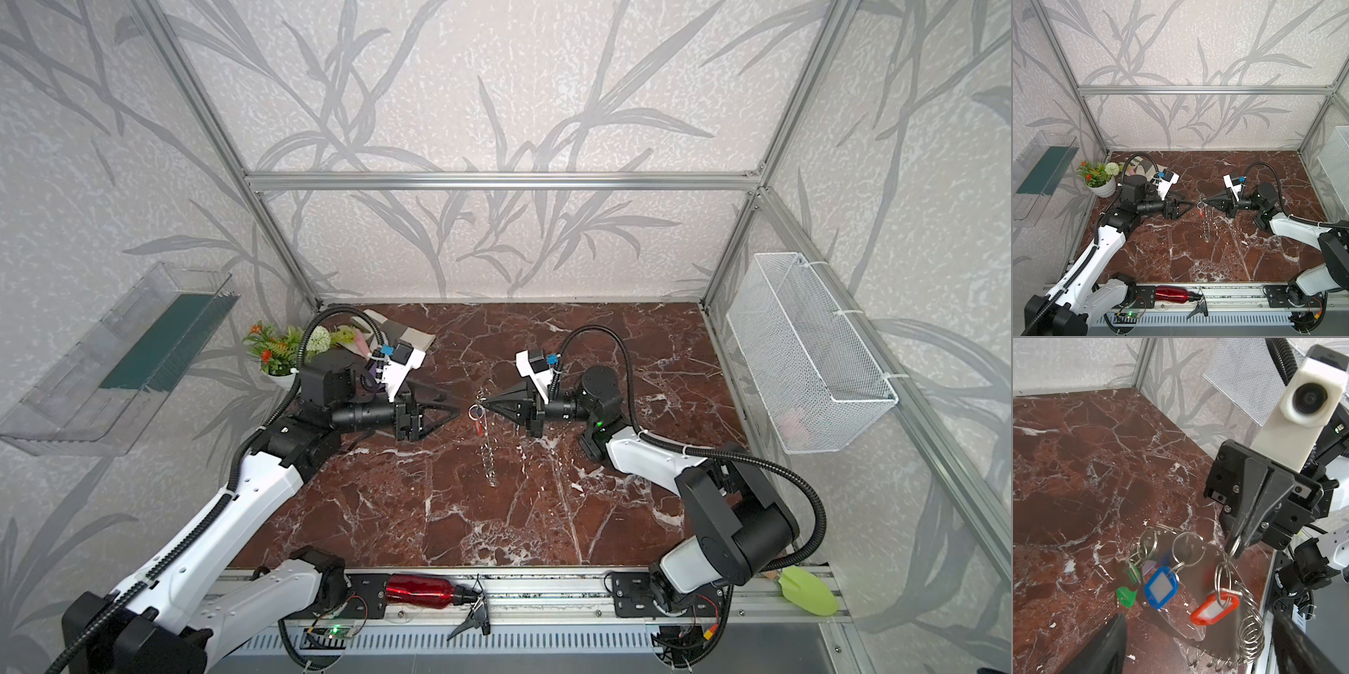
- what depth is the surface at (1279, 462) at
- Its depth is about 18.6 cm.
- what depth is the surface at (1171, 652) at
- Its depth is about 32.8 cm.
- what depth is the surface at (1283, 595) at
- Its depth is about 48.8 cm.
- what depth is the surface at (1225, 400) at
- Its depth is about 70.8 cm.
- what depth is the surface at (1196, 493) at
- Its depth is about 59.2 cm.
